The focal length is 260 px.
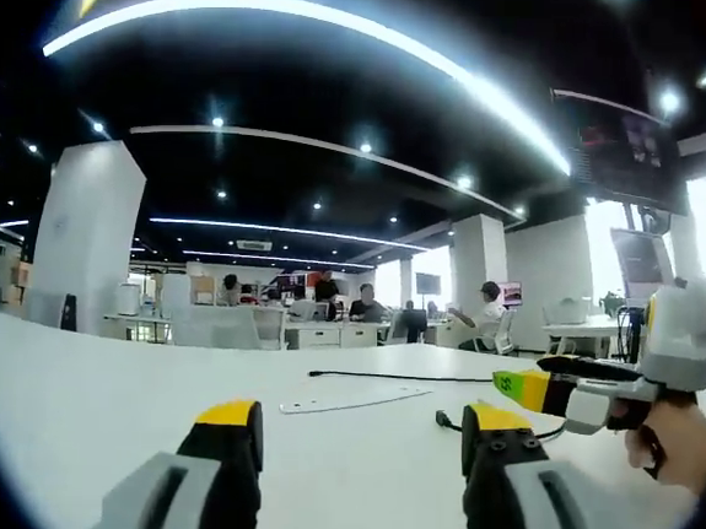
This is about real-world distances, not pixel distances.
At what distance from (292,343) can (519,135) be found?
3.443 metres

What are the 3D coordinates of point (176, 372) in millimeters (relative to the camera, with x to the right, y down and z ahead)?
(-422, 247, 470)

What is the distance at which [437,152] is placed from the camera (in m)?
3.002

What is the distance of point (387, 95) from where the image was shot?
2.125 metres

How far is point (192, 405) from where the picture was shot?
316 millimetres

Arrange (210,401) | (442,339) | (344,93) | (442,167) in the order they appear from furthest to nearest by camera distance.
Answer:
(442,167)
(442,339)
(344,93)
(210,401)

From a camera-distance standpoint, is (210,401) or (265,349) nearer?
(210,401)

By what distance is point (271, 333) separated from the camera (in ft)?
6.935

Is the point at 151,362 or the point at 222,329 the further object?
the point at 222,329

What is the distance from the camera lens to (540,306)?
4.226 meters

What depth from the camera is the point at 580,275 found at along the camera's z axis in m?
3.455

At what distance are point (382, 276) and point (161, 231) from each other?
5.671 meters

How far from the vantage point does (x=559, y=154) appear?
1.992m

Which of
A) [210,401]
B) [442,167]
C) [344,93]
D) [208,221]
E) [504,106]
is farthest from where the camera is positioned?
[208,221]

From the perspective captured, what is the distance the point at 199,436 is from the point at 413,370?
662 mm

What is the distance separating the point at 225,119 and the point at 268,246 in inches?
137.49

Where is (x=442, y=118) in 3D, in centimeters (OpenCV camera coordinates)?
(95.5, -159.7, 237.3)

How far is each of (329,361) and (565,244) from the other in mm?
5261

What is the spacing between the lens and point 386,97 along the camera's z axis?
2.168 meters

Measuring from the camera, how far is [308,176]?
3.642 m

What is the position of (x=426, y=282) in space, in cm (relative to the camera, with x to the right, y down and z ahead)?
(124.4, 30.3, 426.2)

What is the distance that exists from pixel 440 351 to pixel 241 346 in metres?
0.888

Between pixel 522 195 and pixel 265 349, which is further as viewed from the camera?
pixel 522 195
